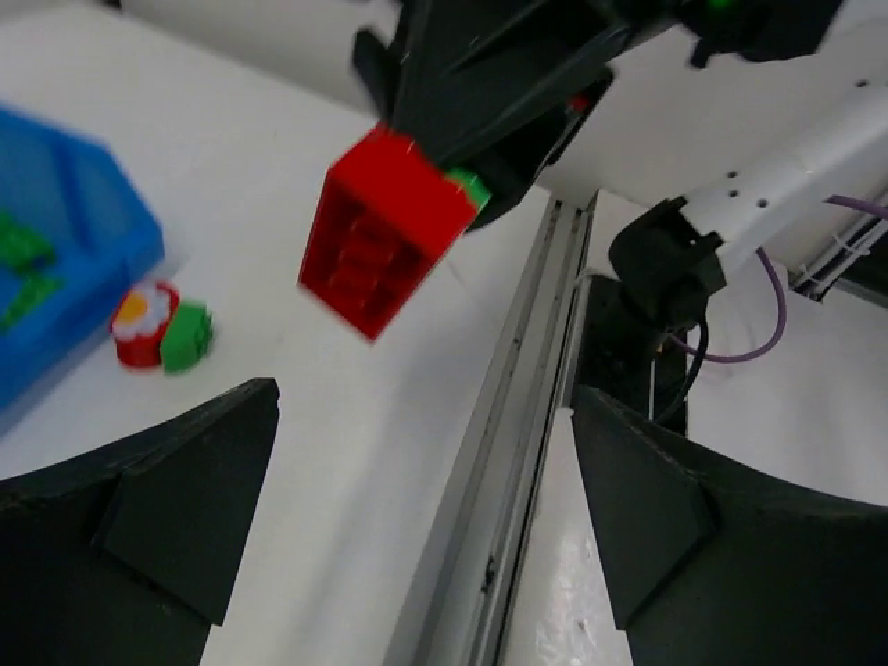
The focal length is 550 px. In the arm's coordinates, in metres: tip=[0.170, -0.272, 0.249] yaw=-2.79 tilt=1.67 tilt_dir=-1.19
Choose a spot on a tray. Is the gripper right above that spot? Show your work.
Tray: pixel (70, 224)
Where the gripper would land: (333, 648)
Offset right in the image ~ -0.254 m
Offset up in the image ~ 0.267 m
Image right, in the arm's axes = (cos(yaw), sin(yaw)) = (cos(-2.79), sin(-2.79)) = (-0.939, -0.344)
Image up, in the arm's axes = (-sin(yaw), cos(yaw)) = (0.344, -0.939)
Move = offset right * image right + offset up * image up = -0.254 * (-0.939, -0.344) + 0.267 * (0.344, -0.939) = (0.330, -0.163) m
Target = tip + move = (0.170, -0.272) + (0.330, -0.163) = (0.500, -0.435) m
Distance to move = sqrt(0.330**2 + (-0.163)**2) = 0.368 m
Lined up (within 0.02 m)? 0.368 >= 0.02, so no
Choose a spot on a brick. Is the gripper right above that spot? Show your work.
Brick: pixel (390, 229)
Where the gripper would land: (333, 648)
Offset right in the image ~ -0.018 m (measured parallel to the ground, though from here the point appears right of the landing spot)
Offset up in the image ~ 0.015 m
Image right, in the arm's axes = (cos(yaw), sin(yaw)) = (cos(-2.79), sin(-2.79)) = (-0.939, -0.344)
Image up, in the arm's axes = (-sin(yaw), cos(yaw)) = (0.344, -0.939)
Move = offset right * image right + offset up * image up = -0.018 * (-0.939, -0.344) + 0.015 * (0.344, -0.939) = (0.022, -0.008) m
Target = tip + move = (0.170, -0.272) + (0.022, -0.008) = (0.192, -0.280) m
Distance to move = sqrt(0.022**2 + (-0.008)**2) = 0.023 m
Lined up (within 0.02 m)? 0.023 >= 0.02, so no
